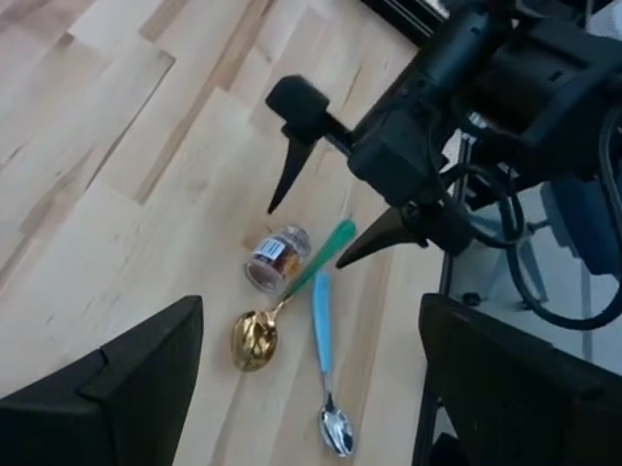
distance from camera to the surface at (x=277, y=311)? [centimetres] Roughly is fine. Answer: Approximately 37 cm
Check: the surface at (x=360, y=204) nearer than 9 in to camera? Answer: No
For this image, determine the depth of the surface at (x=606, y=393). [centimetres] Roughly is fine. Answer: Approximately 6 cm
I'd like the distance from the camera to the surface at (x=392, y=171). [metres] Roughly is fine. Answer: Approximately 0.26 m
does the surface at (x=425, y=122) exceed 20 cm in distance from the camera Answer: Yes
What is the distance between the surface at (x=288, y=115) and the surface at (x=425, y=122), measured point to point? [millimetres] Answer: Approximately 93 mm
